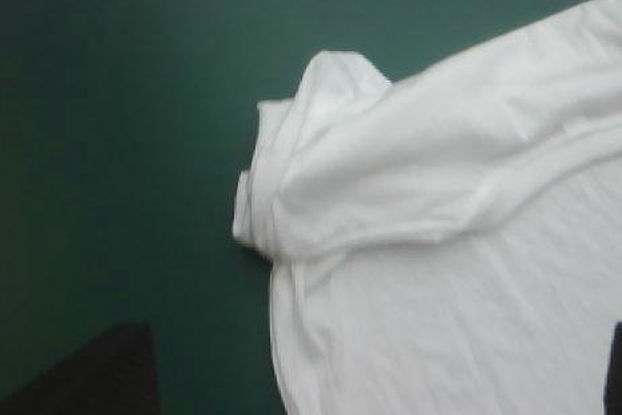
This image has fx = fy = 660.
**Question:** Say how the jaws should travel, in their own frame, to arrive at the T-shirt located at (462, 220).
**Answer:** 46 millimetres to the right, 74 millimetres down, 244 millimetres forward.

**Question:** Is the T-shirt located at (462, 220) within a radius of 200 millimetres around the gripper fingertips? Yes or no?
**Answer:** No.

